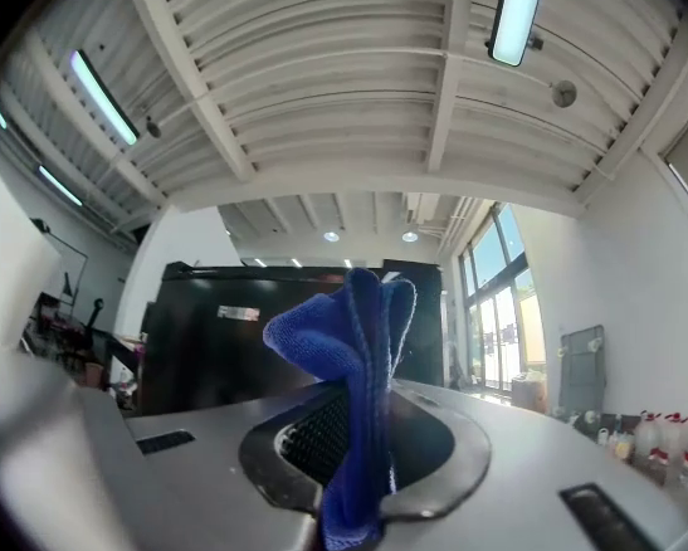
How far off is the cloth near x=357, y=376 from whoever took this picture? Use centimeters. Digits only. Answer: 8.8
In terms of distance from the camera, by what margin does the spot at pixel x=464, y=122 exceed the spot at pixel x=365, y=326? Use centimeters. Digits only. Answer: 107.6
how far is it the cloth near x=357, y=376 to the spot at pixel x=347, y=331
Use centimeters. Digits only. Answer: 2.4
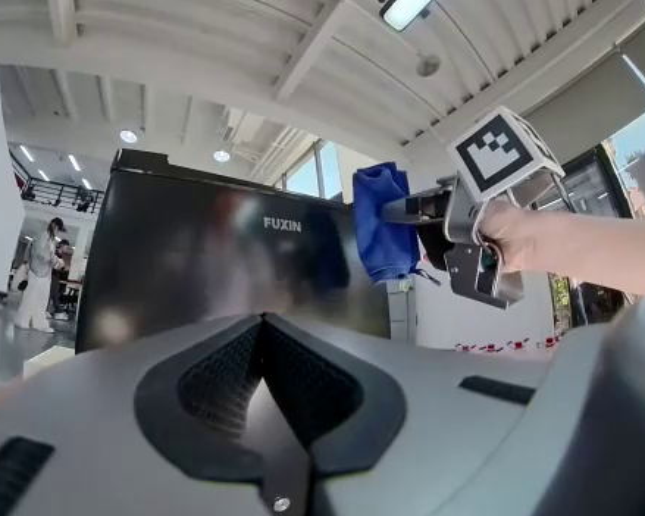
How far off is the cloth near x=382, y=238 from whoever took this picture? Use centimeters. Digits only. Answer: 28.2
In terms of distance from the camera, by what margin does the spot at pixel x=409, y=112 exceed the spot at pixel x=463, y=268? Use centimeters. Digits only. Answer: 200.2
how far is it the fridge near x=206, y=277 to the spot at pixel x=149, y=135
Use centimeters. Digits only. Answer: 687.1
